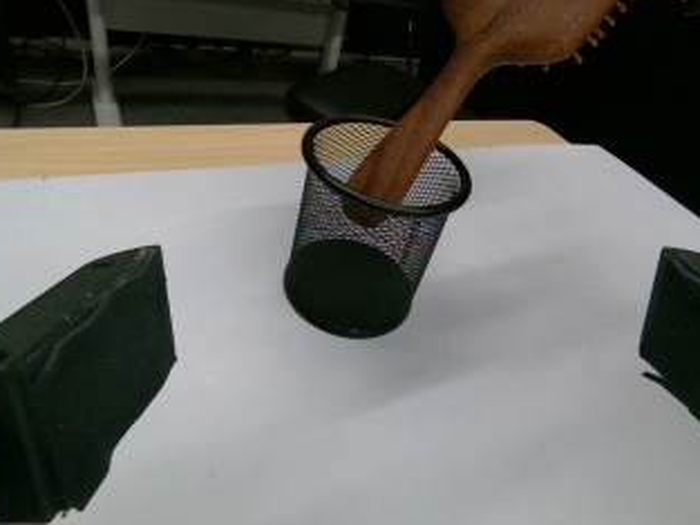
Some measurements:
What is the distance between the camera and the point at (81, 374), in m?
roughly 0.064 m

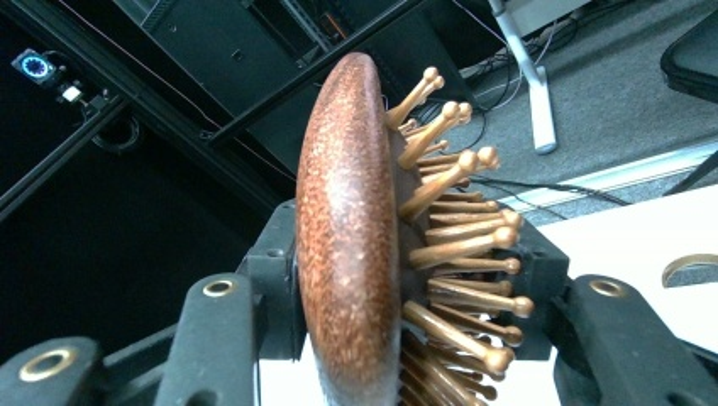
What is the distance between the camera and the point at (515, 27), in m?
roughly 1.311 m

